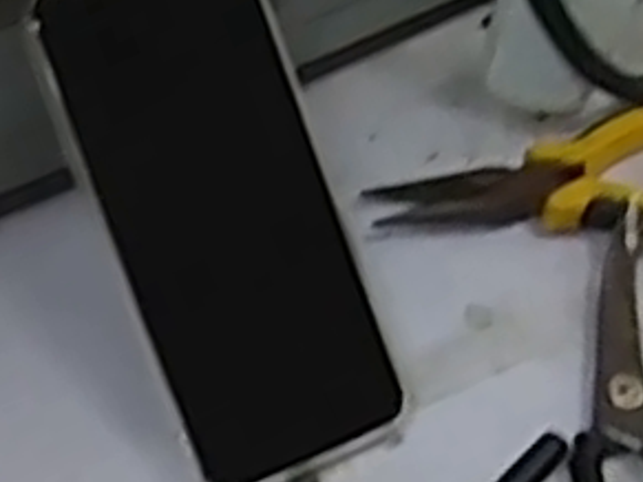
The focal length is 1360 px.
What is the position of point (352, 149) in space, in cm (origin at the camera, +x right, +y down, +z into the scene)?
(1.1, -3.4, 51.5)

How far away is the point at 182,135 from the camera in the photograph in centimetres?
40.9

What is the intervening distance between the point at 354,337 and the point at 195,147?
3.05 inches

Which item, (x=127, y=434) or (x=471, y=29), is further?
(x=471, y=29)

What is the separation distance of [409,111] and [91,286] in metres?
0.15

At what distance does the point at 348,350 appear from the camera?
42.4 cm

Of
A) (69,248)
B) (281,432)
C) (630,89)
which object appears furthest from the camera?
(630,89)

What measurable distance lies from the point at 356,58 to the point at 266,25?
116mm

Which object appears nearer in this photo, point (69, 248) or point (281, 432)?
point (281, 432)

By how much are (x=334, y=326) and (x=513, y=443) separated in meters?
0.07

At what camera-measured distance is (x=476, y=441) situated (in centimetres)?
43.7

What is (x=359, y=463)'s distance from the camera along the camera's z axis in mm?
431

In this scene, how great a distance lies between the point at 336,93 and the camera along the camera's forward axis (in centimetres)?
52.6

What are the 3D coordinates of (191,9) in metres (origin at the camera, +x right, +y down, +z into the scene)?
(-0.040, -0.070, 0.417)

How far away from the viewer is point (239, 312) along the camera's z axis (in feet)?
1.34

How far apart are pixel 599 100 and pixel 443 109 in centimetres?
6.3

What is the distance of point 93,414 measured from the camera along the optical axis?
1.384 feet

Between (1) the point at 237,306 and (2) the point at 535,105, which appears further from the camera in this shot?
(2) the point at 535,105

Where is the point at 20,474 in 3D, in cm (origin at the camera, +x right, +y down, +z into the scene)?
(-9.2, 7.2, 40.8)

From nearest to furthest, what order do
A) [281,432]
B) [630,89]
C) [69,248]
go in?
[281,432] < [69,248] < [630,89]

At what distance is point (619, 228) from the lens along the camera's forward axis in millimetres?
494

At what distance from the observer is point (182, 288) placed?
40.4 cm

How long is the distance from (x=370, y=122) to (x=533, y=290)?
92mm
